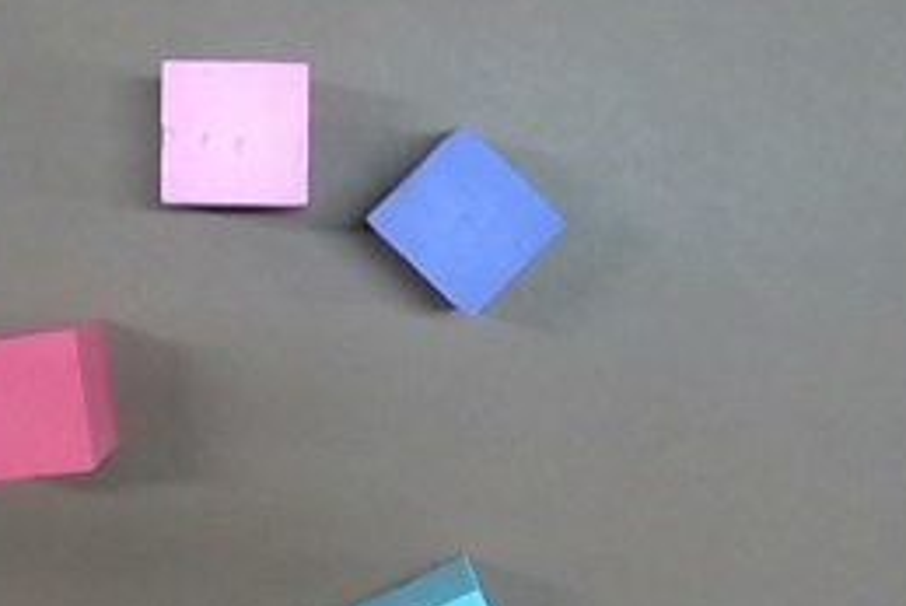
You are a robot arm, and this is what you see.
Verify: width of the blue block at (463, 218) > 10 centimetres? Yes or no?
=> No.
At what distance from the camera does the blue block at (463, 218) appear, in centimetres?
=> 57 centimetres.
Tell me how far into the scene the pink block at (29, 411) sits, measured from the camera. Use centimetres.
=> 56 centimetres.
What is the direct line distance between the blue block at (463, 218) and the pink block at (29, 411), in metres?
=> 0.20 metres.
